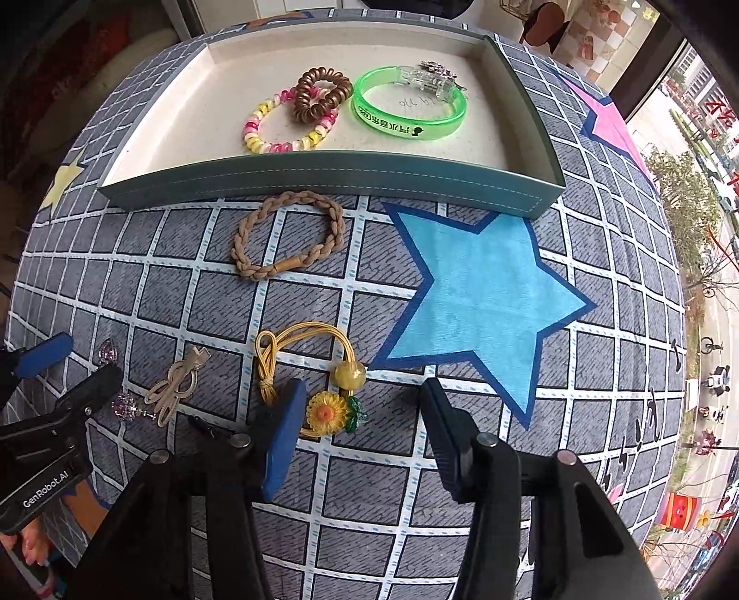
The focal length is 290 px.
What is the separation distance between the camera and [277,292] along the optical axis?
13.4 centimetres

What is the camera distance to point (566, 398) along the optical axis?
12.2 cm

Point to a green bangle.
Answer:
[409, 108]

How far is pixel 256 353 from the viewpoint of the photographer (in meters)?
0.122

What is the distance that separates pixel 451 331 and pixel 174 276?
0.154 metres

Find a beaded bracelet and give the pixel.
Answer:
(282,134)

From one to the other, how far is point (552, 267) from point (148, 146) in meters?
0.305

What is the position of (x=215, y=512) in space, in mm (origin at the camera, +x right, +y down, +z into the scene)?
(-31, 42, 44)

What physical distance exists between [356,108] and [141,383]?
0.696 feet

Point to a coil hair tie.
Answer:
(321, 92)

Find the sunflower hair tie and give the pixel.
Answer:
[326, 411]

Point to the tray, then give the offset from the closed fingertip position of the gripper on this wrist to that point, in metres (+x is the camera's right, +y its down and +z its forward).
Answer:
(324, 173), offset (-0.019, -0.105, -0.004)

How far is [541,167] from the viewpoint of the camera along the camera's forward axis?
12.6 centimetres

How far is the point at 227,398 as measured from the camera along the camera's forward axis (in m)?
0.124

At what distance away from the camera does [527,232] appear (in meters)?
0.140

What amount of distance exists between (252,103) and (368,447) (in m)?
0.243

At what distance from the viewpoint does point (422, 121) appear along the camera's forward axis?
135 mm

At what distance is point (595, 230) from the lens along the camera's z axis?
5.55 inches

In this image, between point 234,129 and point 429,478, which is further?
point 234,129

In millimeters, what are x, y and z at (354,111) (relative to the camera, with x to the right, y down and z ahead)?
(-5, -135, 153)

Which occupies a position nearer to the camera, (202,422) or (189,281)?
(202,422)

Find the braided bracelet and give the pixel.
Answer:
[289, 235]
